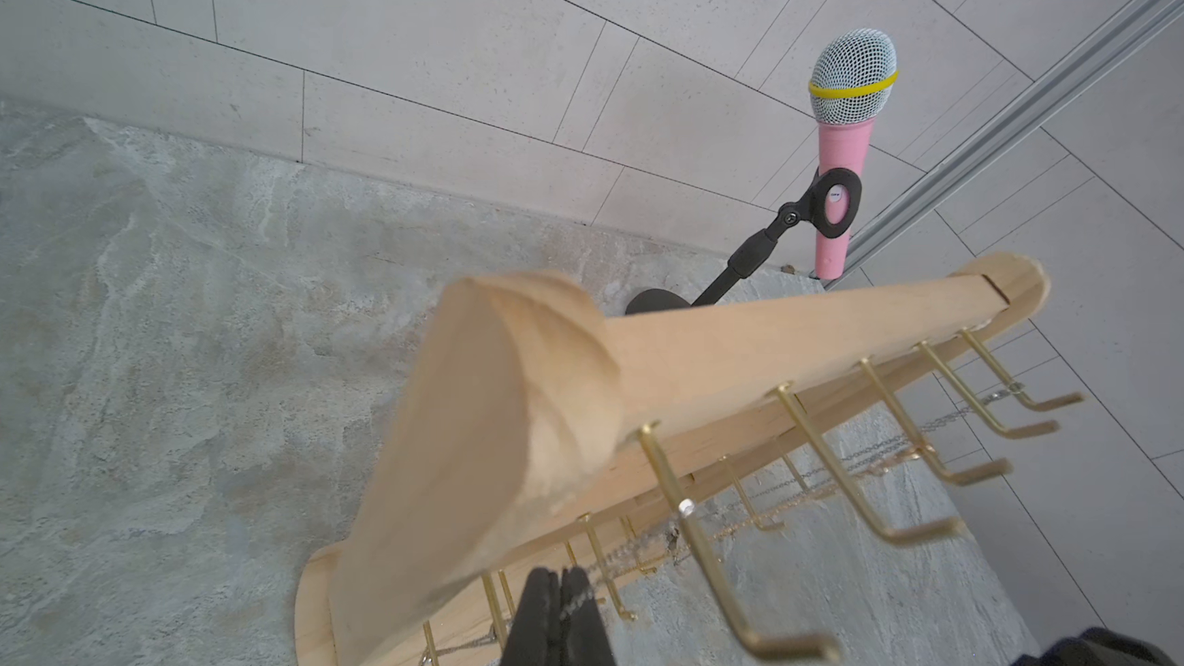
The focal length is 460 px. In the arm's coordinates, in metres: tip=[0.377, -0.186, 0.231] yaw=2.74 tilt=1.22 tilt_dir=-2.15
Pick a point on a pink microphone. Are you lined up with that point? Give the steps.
Pink microphone: pixel (856, 71)
Going straight down, the gripper lands at: (563, 583)
Gap right in the image: about 0.177 m
Gap up in the image: about 0.278 m
Image right, in the arm's axes = (cos(yaw), sin(yaw)) = (cos(2.74), sin(2.74)) = (-0.920, 0.391)
Image up, in the arm's axes = (-sin(yaw), cos(yaw)) = (-0.391, -0.920)
Move = gap right * image right + gap up * image up = 0.177 * (-0.920, 0.391) + 0.278 * (-0.391, -0.920) = (-0.272, -0.187) m
New position = tip + move = (0.377, -0.186) + (-0.272, -0.187) = (0.105, -0.373) m
Distance to move = sqrt((-0.272)^2 + (-0.187)^2) = 0.330 m
Lined up (within 0.02 m)? 0.330 >= 0.02, so no
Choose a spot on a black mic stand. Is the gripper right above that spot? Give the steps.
Black mic stand: pixel (796, 212)
Going straight down, the gripper lands at: (563, 583)
Gap right in the image: about 0.225 m
Gap up in the image: about 0.282 m
Image right, in the arm's axes = (cos(yaw), sin(yaw)) = (cos(2.74), sin(2.74)) = (-0.920, 0.391)
Image up, in the arm's axes = (-sin(yaw), cos(yaw)) = (-0.391, -0.920)
Move = gap right * image right + gap up * image up = 0.225 * (-0.920, 0.391) + 0.282 * (-0.391, -0.920) = (-0.317, -0.171) m
New position = tip + move = (0.377, -0.186) + (-0.317, -0.171) = (0.060, -0.357) m
Distance to move = sqrt((-0.317)^2 + (-0.171)^2) = 0.360 m
Lined up (within 0.02 m)? 0.360 >= 0.02, so no
